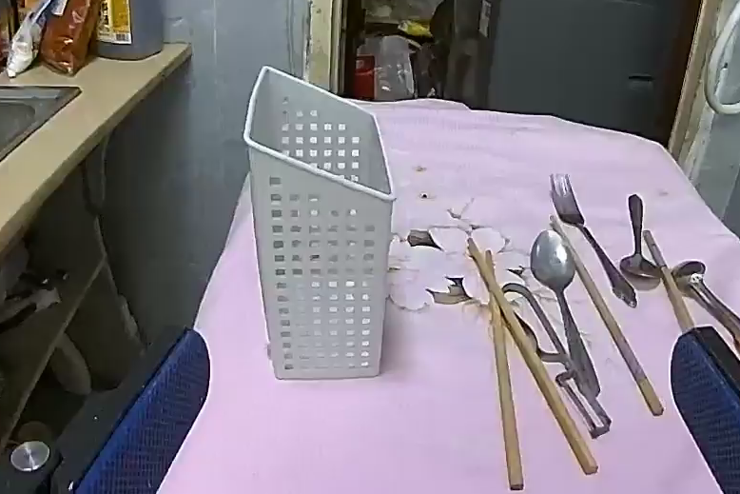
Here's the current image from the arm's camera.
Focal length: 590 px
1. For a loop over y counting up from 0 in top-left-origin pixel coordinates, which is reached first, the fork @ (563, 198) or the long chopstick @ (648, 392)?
the fork
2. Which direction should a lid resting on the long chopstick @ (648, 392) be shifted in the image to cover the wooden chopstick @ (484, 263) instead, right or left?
left
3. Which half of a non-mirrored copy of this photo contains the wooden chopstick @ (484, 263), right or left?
right
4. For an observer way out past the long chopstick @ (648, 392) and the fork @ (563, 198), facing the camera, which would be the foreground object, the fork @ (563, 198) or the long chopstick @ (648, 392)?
the fork
